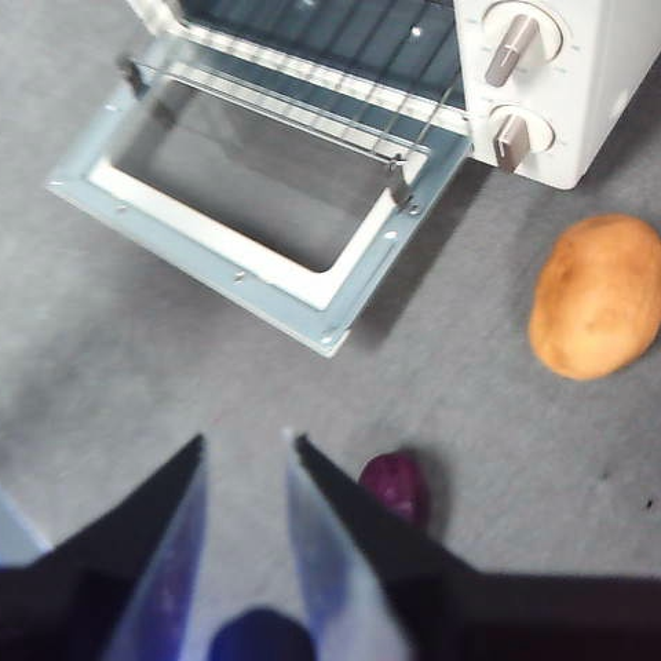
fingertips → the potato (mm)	258
